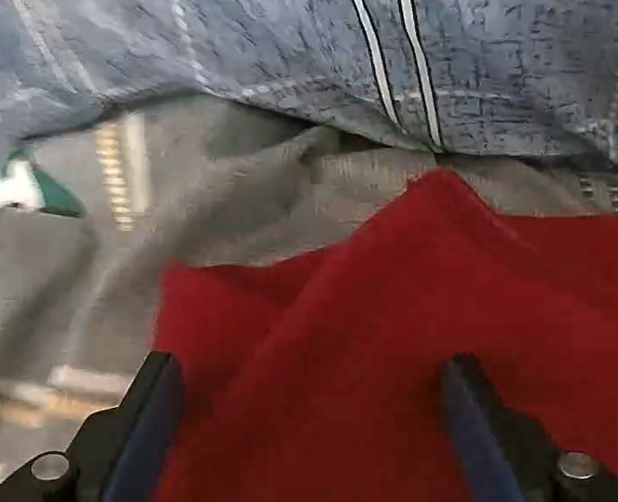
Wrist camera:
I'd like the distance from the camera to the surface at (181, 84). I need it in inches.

about 7.4 in

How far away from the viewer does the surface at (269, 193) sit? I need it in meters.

about 0.181 m

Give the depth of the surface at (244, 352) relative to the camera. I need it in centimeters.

about 12.6 cm

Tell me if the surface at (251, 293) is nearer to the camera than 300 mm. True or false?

true

